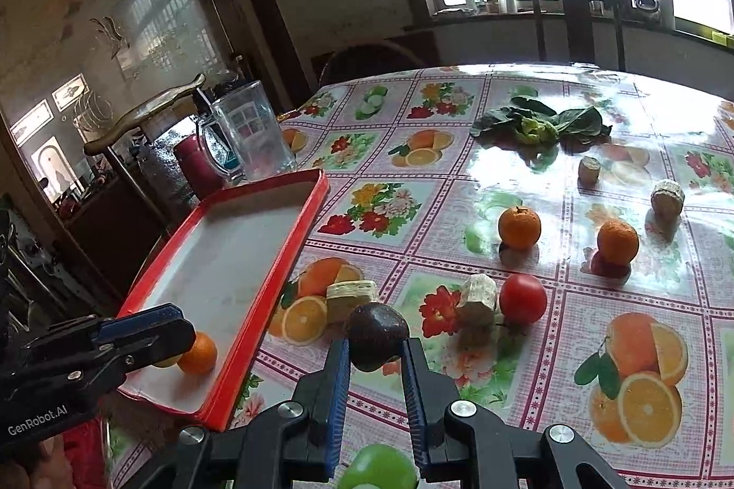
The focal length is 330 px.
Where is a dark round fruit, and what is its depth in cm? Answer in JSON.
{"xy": [374, 329], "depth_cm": 12.2}
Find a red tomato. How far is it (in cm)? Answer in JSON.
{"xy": [522, 293], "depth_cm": 18.3}
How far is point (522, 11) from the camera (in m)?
1.095
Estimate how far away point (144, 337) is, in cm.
13.0
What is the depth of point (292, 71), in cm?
165.4
